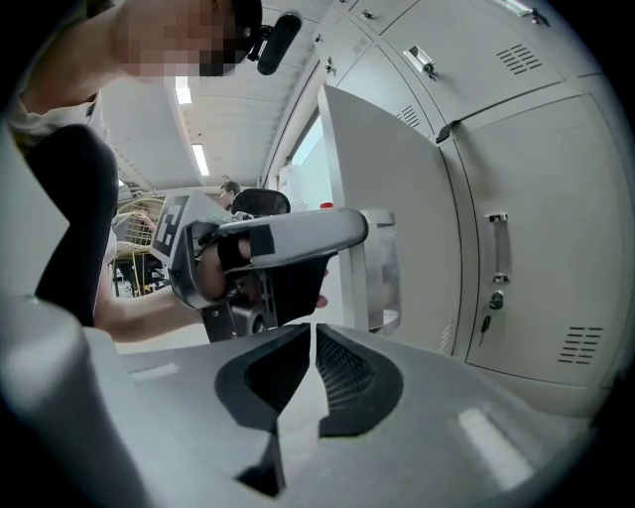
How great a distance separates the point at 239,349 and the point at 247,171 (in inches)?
182.95

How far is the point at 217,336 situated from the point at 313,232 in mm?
128

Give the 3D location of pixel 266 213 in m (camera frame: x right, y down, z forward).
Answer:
(-0.386, -0.291, 1.104)

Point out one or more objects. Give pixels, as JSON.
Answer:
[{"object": "door", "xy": [382, 199]}]

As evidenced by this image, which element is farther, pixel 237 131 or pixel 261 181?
pixel 261 181

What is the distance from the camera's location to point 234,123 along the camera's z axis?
210.2 cm

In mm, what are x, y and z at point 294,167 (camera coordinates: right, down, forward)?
(-251, -949, 1545)

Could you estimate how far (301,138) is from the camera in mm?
2469

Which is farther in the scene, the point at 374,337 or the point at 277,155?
the point at 277,155

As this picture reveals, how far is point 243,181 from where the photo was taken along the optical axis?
3969 millimetres

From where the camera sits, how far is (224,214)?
131 mm

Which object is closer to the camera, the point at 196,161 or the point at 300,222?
the point at 300,222

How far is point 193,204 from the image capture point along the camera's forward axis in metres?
0.10

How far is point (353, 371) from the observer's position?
63mm

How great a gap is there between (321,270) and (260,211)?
1084 mm

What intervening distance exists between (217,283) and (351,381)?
0.11m

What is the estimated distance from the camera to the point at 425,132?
8.44 inches

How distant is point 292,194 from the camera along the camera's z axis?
4.960 ft
